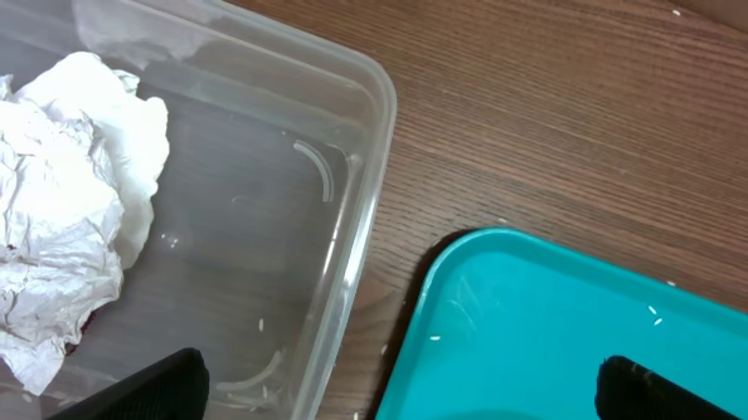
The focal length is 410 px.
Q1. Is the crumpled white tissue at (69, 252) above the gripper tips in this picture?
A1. Yes.

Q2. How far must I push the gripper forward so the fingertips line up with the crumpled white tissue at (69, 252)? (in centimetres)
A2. Measured along the approach axis, the fingertips are short of the crumpled white tissue at (69, 252) by 8.4 cm.

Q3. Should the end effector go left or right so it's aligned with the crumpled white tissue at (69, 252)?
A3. Relative to my fingers, the crumpled white tissue at (69, 252) is on my left.

